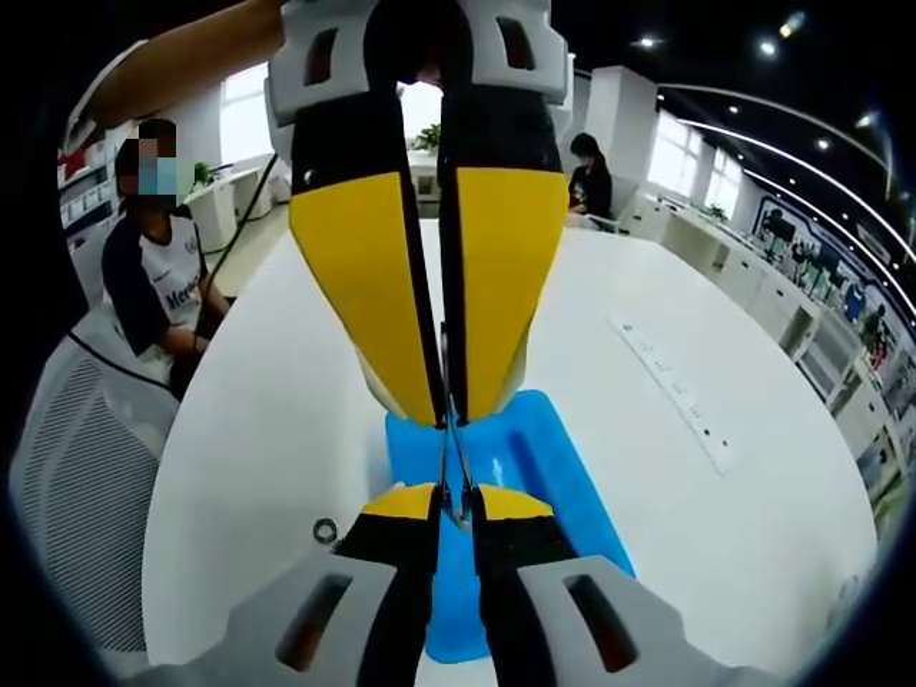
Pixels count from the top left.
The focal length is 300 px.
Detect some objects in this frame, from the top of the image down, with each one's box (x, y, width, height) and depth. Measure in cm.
1. green potted plant: [414, 123, 27, 29], 253.0 cm
2. white cabinet: [620, 195, 51, 48], 256.8 cm
3. white power strip: [607, 316, 126, 161], 24.8 cm
4. blue plastic tray: [386, 392, 249, 272], 23.8 cm

